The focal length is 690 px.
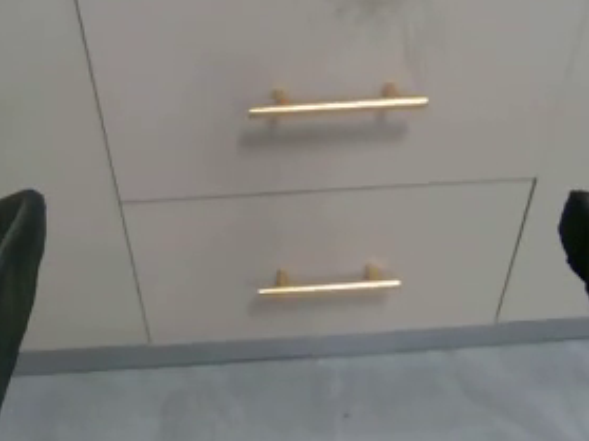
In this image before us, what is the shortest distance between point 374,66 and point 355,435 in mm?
443

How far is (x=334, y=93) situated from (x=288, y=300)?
0.959 ft

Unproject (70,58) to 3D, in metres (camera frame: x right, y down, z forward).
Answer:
(-0.191, -0.138, 0.578)

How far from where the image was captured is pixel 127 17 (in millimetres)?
565

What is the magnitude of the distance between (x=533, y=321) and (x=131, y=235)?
0.545 metres

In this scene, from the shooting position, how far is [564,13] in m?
0.619

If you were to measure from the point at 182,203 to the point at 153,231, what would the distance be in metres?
0.049

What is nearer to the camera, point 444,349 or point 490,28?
point 490,28

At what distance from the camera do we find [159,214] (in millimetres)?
714

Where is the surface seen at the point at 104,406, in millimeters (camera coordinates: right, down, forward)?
(-234, 229, 836)

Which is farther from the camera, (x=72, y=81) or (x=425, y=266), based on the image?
(x=425, y=266)

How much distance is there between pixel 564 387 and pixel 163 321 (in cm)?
50.8

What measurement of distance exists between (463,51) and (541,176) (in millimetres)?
191

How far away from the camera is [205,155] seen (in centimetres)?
67.1

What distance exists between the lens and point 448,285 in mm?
853

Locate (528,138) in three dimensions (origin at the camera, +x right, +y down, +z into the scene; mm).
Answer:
(235, -83, 709)

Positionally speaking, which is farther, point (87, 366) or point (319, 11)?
point (87, 366)

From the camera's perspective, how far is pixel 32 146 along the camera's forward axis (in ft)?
2.090

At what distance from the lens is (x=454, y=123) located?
68.3cm

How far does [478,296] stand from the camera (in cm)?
87.4

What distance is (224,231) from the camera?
0.743 m
